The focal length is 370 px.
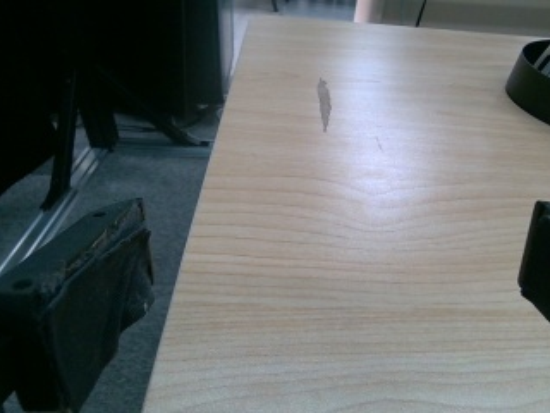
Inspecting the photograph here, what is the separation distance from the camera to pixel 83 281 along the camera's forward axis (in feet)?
0.218

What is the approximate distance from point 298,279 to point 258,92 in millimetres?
185

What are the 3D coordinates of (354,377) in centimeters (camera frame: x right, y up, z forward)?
(2.7, -5.8, 12.5)

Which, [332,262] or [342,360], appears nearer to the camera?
[342,360]

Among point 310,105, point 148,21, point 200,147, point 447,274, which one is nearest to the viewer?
point 447,274

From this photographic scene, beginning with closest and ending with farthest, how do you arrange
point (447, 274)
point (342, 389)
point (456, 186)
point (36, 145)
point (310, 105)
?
point (342, 389), point (447, 274), point (456, 186), point (310, 105), point (36, 145)

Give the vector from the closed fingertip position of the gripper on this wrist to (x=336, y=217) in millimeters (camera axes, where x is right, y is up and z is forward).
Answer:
(14, -4, 76)

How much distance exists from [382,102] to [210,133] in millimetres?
1279

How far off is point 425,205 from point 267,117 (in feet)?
0.410

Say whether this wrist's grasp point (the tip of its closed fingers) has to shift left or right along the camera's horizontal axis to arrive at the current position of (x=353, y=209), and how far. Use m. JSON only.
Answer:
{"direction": "right", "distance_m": 0.024}

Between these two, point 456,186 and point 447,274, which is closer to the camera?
point 447,274

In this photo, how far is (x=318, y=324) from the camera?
0.141 m

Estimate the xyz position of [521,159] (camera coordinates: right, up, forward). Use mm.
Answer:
(164, 32, 237)

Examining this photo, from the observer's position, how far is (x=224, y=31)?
1391 mm

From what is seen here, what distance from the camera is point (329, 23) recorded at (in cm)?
46.0

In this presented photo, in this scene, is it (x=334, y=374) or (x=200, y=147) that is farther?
(x=200, y=147)

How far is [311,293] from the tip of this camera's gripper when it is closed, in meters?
0.052

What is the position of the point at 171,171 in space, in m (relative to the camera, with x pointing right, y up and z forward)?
(-0.349, 0.120, 1.289)

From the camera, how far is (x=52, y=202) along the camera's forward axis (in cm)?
114.8

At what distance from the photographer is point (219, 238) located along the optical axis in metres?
0.173

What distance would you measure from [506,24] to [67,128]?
1536 mm

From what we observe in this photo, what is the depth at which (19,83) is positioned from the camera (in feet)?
3.177

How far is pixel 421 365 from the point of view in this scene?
0.129 m

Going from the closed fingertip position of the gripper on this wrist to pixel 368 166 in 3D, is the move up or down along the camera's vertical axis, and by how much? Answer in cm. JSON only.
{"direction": "up", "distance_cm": 2.7}

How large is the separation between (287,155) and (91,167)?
4.046 ft

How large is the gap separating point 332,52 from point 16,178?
955 mm

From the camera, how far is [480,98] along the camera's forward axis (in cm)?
30.8
